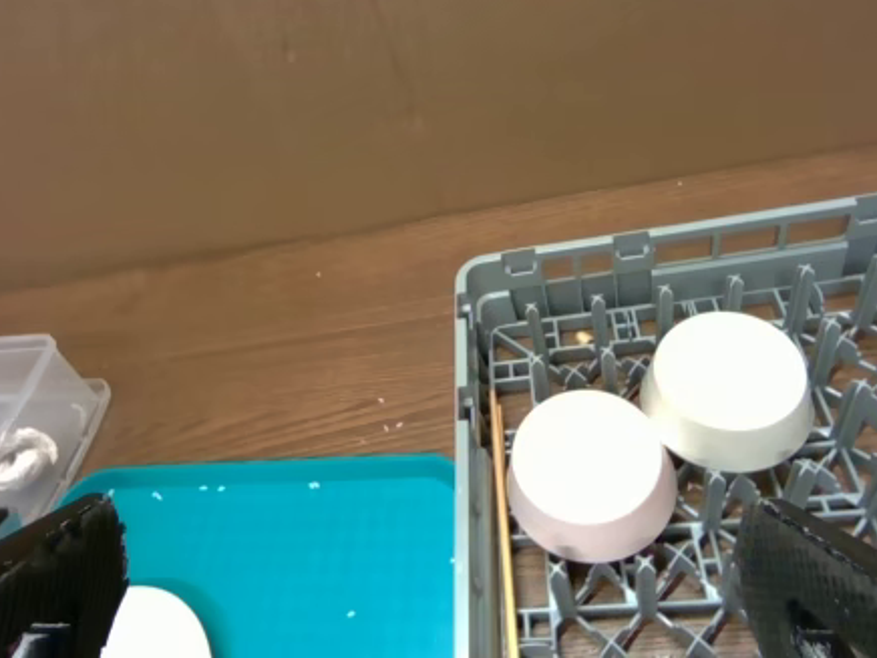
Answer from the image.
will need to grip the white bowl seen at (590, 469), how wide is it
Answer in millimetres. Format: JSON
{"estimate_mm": 107}
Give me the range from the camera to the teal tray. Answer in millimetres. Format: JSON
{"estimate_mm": 542}
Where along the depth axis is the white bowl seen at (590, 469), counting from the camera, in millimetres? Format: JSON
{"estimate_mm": 424}
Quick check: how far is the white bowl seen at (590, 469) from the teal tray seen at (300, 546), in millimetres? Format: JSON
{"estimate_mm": 261}
